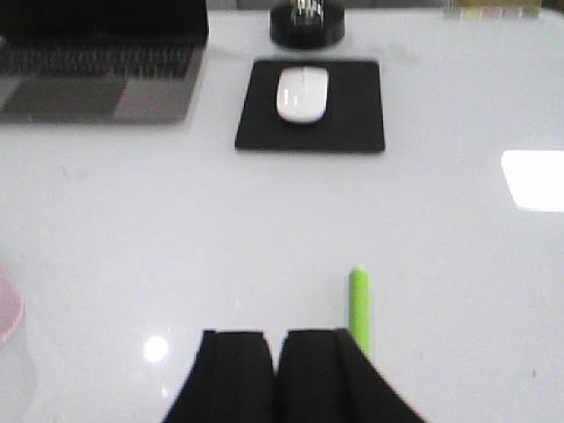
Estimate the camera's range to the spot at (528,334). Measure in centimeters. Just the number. 45.0
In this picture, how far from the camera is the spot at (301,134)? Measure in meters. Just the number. 0.634
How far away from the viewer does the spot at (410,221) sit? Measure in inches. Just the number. 21.2
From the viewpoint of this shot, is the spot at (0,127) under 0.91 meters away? Yes
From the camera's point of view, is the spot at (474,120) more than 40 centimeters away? Yes
